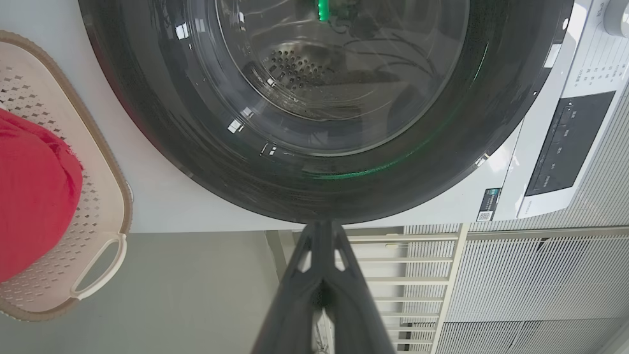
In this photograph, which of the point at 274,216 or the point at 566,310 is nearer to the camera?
the point at 274,216

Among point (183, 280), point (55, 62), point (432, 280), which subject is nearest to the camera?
point (55, 62)

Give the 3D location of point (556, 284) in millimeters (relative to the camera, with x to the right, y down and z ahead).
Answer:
(1591, 705, 1906)

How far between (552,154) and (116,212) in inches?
26.84

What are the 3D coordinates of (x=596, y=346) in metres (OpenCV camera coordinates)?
(2.202, 1.314, 2.170)

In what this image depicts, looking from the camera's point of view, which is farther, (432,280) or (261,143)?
(432,280)

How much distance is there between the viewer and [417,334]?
200.2cm

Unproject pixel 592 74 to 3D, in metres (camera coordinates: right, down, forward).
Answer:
(0.370, -0.137, 0.401)

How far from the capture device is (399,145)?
0.439m

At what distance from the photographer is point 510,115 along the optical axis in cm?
37.7

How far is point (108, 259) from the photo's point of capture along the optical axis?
500 millimetres

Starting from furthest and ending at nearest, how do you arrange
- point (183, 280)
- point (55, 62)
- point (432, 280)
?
1. point (432, 280)
2. point (183, 280)
3. point (55, 62)

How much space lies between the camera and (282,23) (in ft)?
1.354

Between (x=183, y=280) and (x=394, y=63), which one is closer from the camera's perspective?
(x=394, y=63)

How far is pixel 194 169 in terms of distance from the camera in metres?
0.427

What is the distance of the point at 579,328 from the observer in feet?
6.839

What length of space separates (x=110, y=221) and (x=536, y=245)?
2.123 meters

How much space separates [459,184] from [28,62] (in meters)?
0.604

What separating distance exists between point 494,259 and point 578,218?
0.499 m

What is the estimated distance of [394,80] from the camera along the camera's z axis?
42.9 cm

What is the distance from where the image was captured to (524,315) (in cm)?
206.2

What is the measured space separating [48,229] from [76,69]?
0.698ft

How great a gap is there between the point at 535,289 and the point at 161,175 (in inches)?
92.79
